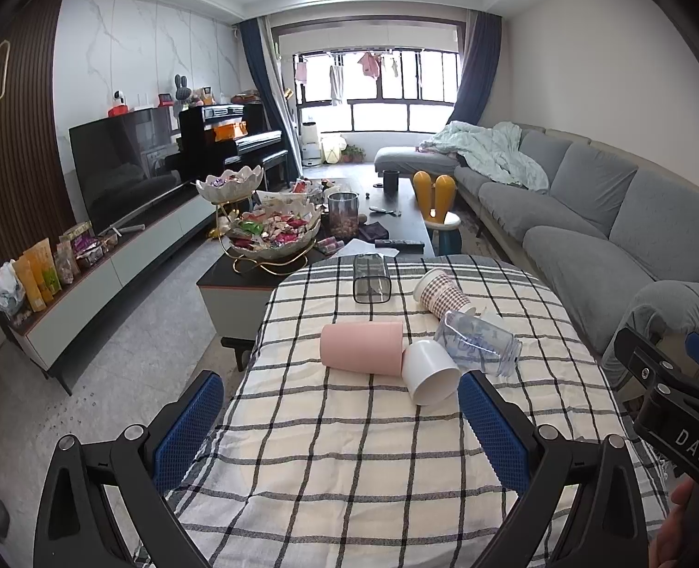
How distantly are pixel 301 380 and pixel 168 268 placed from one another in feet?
5.935

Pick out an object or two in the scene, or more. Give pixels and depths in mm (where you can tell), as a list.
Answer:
- TV bench [90, 265]
- checked paper cup [441, 294]: 435 mm
- pink cup [361, 348]: 346 mm
- dark clear square cup [372, 279]
- checked tablecloth [344, 441]: 292 mm
- coffee table [390, 228]: 1012 mm

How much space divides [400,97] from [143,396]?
4840 mm

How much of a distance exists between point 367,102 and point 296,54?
139.6cm

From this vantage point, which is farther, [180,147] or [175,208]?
[180,147]

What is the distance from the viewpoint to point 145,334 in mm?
1145

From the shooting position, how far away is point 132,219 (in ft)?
4.815

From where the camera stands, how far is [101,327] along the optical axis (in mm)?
1164

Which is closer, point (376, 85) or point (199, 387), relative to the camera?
point (199, 387)

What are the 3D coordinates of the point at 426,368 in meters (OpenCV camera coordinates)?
(0.089, 0.096, 0.307)

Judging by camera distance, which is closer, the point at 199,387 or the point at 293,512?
the point at 199,387

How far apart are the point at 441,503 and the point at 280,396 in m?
0.241

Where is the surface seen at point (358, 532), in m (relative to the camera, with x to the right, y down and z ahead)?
(0.011, 0.242, 0.199)

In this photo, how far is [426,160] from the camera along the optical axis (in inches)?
92.24

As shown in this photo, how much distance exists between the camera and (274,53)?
2535 mm

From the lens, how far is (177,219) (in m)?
1.648

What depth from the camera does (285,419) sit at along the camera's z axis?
0.317 m

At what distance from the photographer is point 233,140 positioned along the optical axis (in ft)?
6.611
